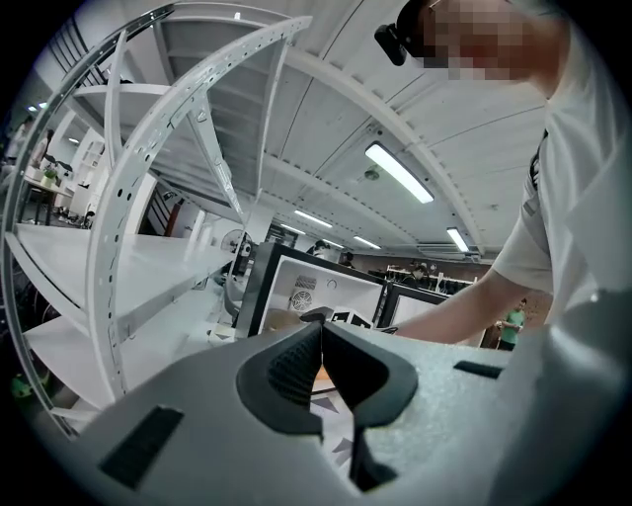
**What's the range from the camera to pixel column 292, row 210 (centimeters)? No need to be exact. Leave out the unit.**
447

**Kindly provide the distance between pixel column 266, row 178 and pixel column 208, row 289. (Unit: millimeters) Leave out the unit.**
2982

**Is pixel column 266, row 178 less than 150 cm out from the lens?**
no

